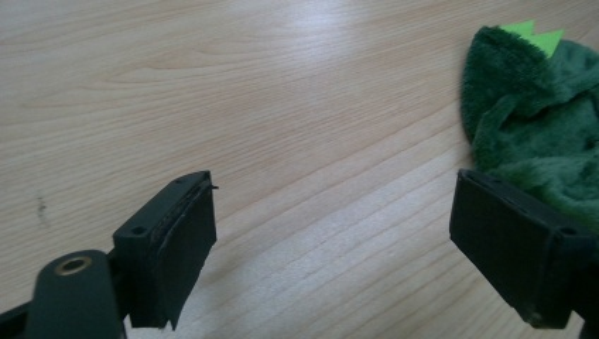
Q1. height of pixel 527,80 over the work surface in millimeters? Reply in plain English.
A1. Its height is 16 mm.

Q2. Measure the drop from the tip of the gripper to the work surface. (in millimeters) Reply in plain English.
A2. The tips are 25 mm up.

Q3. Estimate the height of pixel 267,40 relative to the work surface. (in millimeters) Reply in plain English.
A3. It's 0 mm up.

